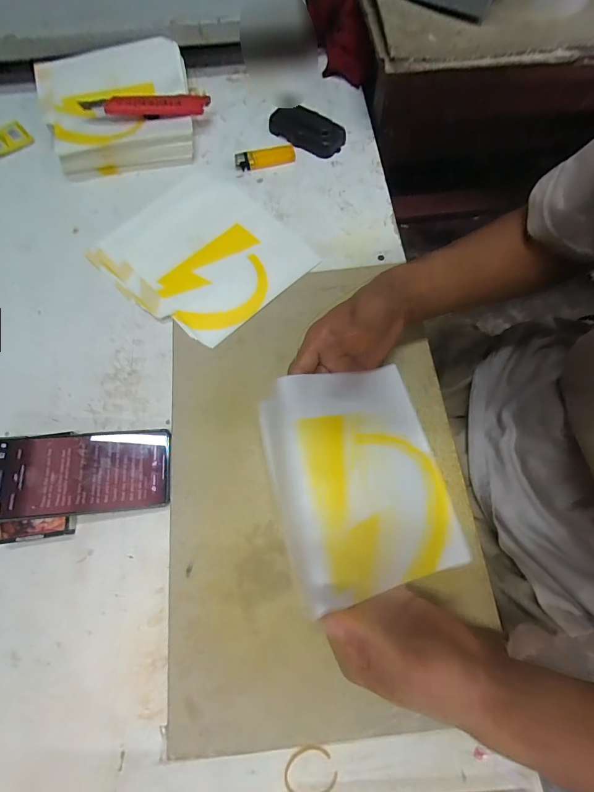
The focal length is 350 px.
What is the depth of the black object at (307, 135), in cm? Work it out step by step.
Edge pixels: (271, 113), (341, 148)
Real span ≈ 10.8 cm
Span in pixels = √((341 − 271)² + (148 − 113)²) = 78 px
Distance = focal length × real span / span in pixels = 350 × 10.8 / 78 = 48.5 cm
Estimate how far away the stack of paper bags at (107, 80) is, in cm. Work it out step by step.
Edge pixels: (42, 115), (188, 86)
Real span ≈ 19.9 cm
Span in pixels = √((188 − 42)² + (115 − 86)²) = 149 px
Distance = focal length × real span / span in pixels = 350 × 19.9 / 149 = 46.7 cm
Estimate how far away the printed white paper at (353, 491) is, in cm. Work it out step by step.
Edge pixels: (295, 375), (376, 595)
Real span ≈ 18.8 cm
Span in pixels = √((376 − 295)² + (595 − 375)²) = 234 px
Distance = focal length × real span / span in pixels = 350 × 18.8 / 234 = 28.1 cm
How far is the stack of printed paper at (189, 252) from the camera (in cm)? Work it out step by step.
Edge pixels: (140, 307), (263, 209)
Real span ≈ 19.1 cm
Span in pixels = √((263 − 140)² + (307 − 209)²) = 157 px
Distance = focal length × real span / span in pixels = 350 × 19.1 / 157 = 42.6 cm
